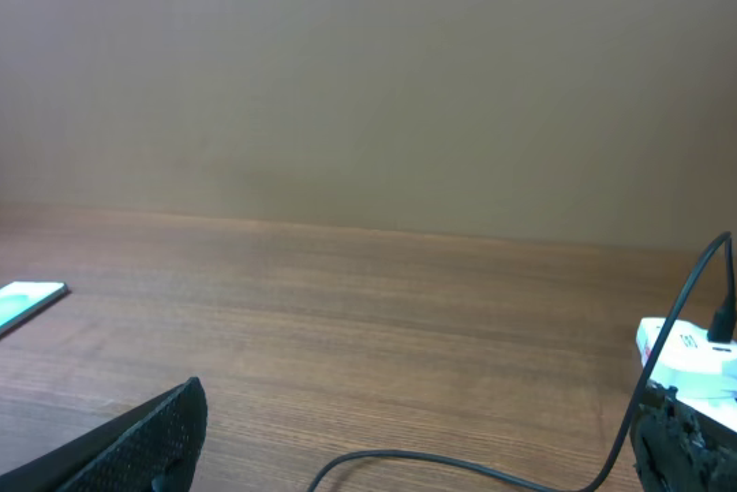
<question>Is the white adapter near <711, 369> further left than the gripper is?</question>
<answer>no</answer>
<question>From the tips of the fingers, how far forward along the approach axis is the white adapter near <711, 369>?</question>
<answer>The white adapter near <711, 369> is 17.2 cm ahead.</answer>
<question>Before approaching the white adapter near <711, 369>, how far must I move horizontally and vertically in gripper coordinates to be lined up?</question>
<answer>Shift 20.2 cm to the right and 13.4 cm down.</answer>
